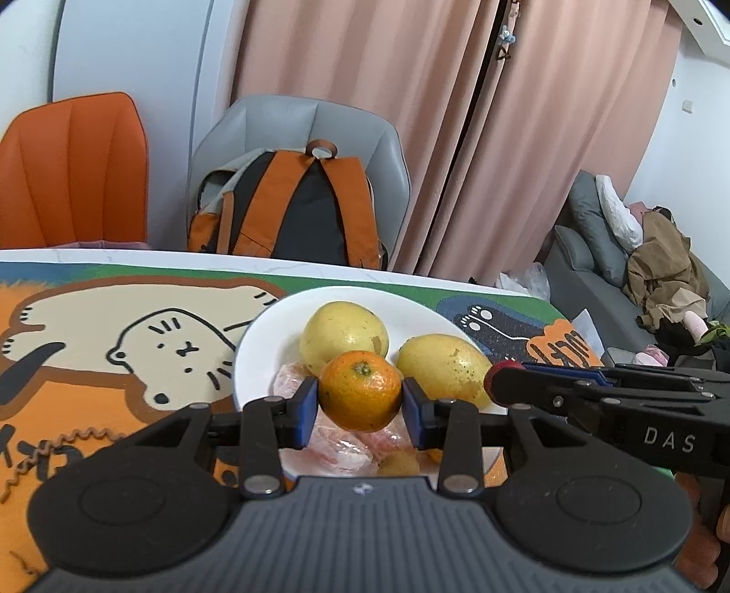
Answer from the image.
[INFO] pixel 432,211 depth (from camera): 154.3 cm
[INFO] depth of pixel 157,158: 75.2 cm
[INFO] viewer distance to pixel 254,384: 21.6 cm
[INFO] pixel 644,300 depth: 145.2 cm
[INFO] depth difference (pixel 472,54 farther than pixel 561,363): 71.6 cm
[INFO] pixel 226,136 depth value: 61.6 cm
